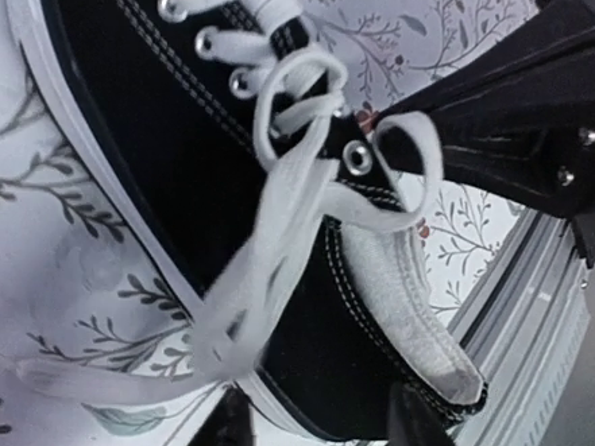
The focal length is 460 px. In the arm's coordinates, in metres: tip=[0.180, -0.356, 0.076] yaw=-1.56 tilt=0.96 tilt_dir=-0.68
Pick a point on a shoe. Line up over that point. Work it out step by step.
Shoe: pixel (184, 77)
Spot straight below the gripper: (187, 363)
Offset right in the image ≈ -0.020 m
Offset up in the image ≈ 0.086 m
Image right, in the arm's axes = (cos(yaw), sin(yaw)) = (cos(-1.56), sin(-1.56)) = (0.011, -1.000)
Image up, in the arm's axes = (-sin(yaw), cos(yaw)) = (1.000, 0.011)
Move = offset right × image right + offset up × image up = -0.020 × (0.011, -1.000) + 0.086 × (1.000, 0.011) = (0.086, 0.021) m
Goal = tip + move = (0.180, -0.356) + (0.086, 0.021) = (0.266, -0.335) m
Length of the move = √(0.086² + 0.021²) = 0.089 m
Lined up already (within 0.02 m)? 0.089 ≥ 0.02, so no
